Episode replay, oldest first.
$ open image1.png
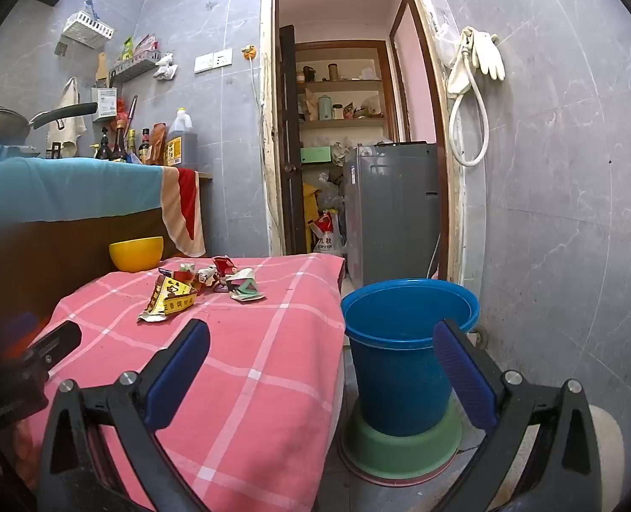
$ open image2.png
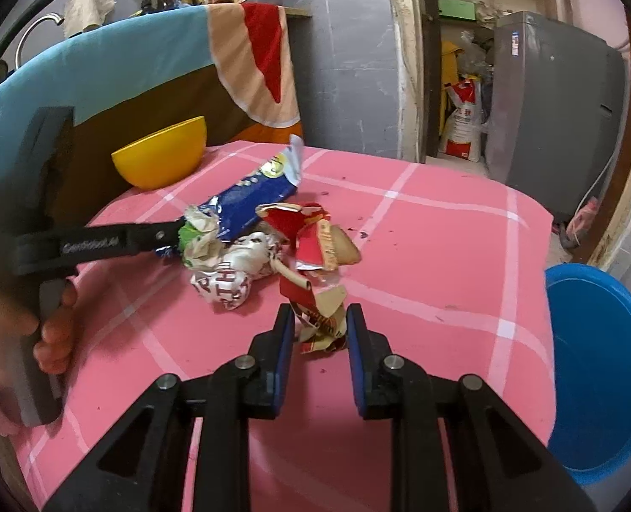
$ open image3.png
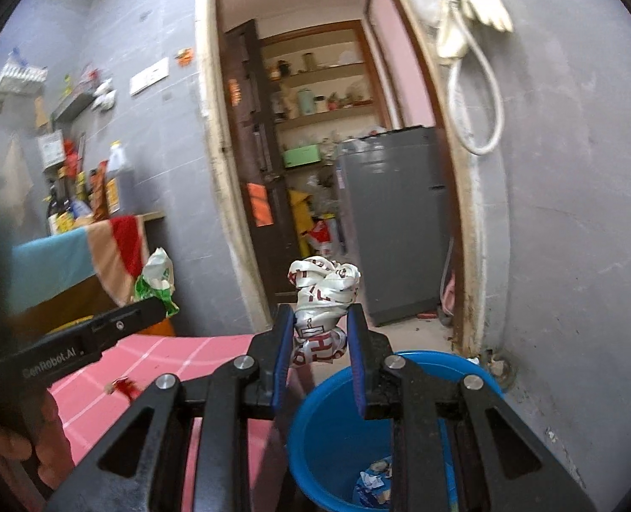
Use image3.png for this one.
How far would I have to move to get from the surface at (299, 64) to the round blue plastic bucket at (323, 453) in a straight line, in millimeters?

2311mm.

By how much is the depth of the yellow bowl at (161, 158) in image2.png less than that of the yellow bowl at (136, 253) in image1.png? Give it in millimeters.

196mm.

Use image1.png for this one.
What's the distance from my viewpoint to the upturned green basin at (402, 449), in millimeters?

409mm.

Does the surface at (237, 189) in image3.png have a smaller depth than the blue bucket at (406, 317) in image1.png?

No.

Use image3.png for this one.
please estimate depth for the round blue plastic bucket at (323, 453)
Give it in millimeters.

307mm.

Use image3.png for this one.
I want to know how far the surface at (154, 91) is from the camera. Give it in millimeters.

621mm.

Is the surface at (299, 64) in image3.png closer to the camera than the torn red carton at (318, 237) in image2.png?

No.

